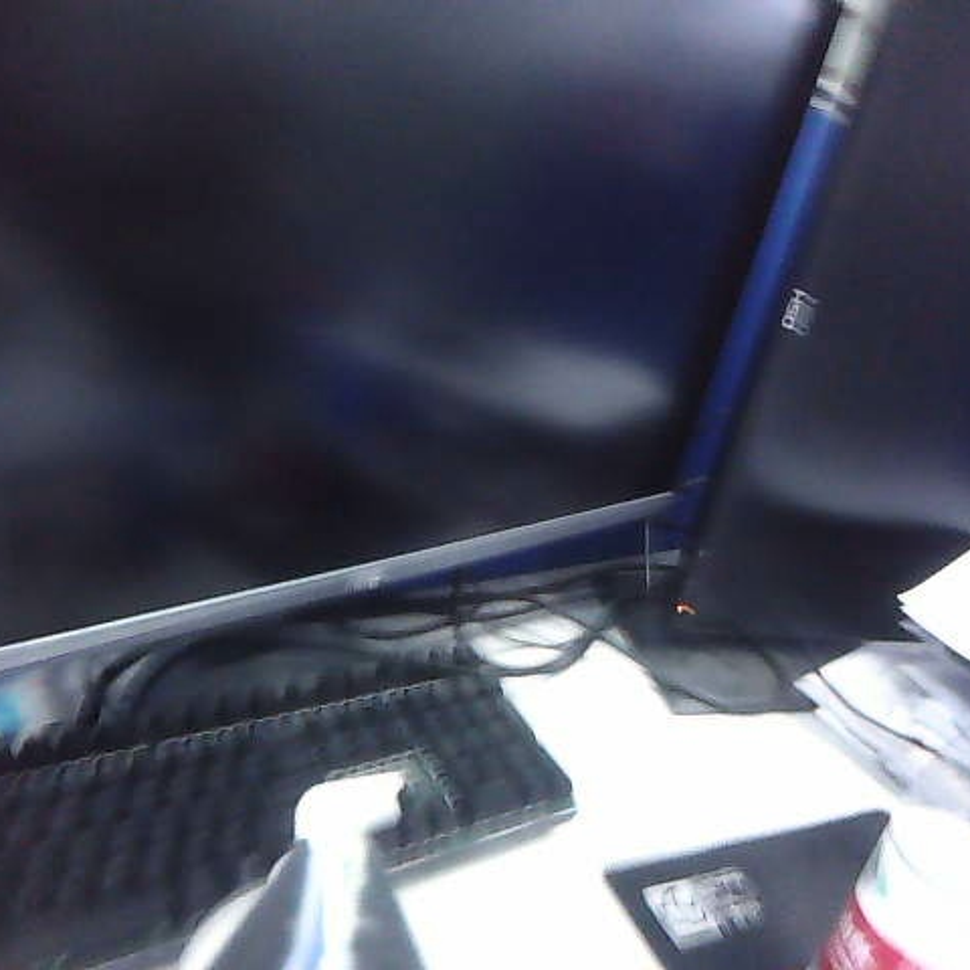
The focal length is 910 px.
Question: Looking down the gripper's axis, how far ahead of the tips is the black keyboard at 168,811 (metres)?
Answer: Around 0.260 metres forward.

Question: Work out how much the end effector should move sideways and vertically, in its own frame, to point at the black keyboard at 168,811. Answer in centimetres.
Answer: The gripper should go 12.2 centimetres to the left and 28.8 centimetres down.

